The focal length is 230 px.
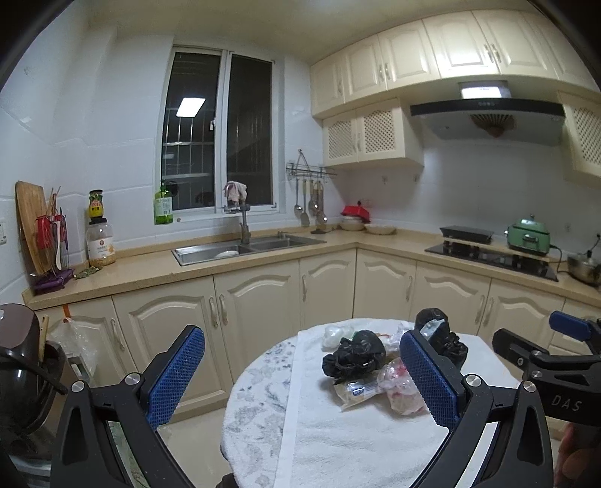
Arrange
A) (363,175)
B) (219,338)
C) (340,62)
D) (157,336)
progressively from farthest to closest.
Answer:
(363,175)
(340,62)
(219,338)
(157,336)

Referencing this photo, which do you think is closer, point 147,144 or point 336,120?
point 147,144

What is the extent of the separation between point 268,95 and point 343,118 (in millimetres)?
654

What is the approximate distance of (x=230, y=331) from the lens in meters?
1.059

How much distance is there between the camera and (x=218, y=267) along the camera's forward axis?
0.974 metres

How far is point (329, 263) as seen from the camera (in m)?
1.346

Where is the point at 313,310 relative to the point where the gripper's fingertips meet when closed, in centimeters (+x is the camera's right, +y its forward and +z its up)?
(5.8, 121.0, -24.3)

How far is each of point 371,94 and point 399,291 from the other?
131.3cm

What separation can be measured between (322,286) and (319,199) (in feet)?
2.936

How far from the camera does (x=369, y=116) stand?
4.770ft

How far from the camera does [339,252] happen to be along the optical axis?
138.5 cm

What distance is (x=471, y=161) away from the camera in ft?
3.971

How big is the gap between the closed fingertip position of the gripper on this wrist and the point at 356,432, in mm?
314

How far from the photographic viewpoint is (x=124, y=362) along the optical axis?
77.1 cm

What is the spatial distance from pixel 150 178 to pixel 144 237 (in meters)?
0.374

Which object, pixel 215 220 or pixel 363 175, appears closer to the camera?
pixel 215 220

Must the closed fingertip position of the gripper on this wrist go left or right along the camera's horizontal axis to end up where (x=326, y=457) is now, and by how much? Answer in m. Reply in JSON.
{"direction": "right", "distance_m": 0.034}

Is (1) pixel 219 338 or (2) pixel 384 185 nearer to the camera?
(1) pixel 219 338

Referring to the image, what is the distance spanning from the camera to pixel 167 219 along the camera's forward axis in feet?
4.287

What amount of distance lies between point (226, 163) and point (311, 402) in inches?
64.13

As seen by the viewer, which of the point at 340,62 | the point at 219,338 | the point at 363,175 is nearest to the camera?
the point at 219,338

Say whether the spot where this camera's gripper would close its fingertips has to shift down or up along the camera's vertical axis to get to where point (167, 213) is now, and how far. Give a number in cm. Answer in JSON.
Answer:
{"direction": "up", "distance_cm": 34.6}

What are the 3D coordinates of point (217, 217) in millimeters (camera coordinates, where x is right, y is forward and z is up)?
(-576, 1495, 299)

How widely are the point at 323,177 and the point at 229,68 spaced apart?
1.258 meters

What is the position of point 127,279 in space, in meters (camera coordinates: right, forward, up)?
(-0.737, 0.790, -0.074)

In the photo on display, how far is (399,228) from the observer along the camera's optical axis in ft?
5.913

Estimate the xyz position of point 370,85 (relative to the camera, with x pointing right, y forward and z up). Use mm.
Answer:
(462, 1251, 1223)
